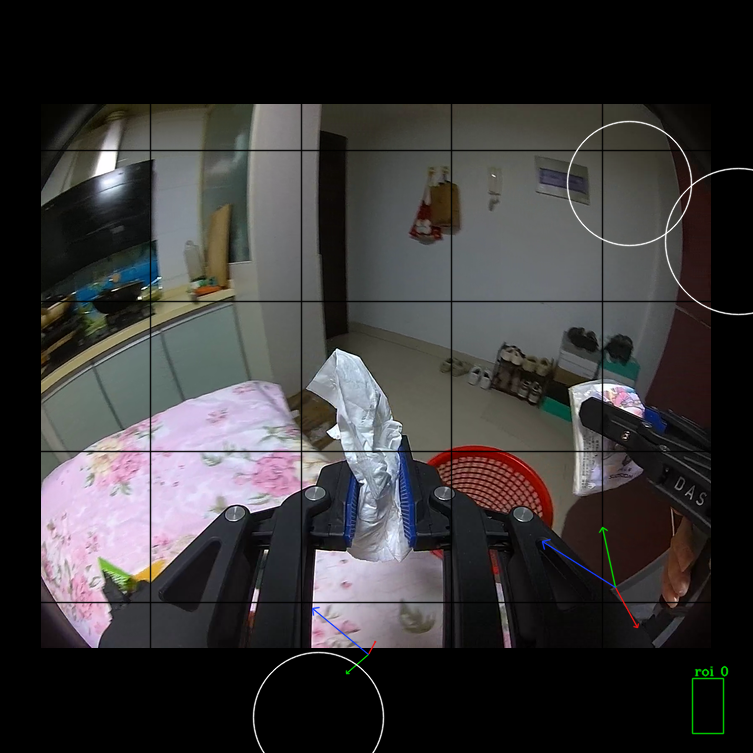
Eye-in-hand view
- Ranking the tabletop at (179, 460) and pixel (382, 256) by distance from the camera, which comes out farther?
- pixel (382, 256)
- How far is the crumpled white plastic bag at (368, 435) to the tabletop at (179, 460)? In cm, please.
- about 38 cm
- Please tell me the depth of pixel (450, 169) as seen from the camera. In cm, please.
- about 135 cm
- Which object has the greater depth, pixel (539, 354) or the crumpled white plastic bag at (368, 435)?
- pixel (539, 354)
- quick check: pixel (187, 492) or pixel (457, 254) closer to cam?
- pixel (187, 492)
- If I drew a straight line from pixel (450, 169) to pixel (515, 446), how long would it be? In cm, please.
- about 192 cm
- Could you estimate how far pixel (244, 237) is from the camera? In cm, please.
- about 81 cm
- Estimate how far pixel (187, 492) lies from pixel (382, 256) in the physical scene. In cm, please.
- about 220 cm
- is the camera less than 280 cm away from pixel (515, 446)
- yes
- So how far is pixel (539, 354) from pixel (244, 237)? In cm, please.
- about 192 cm
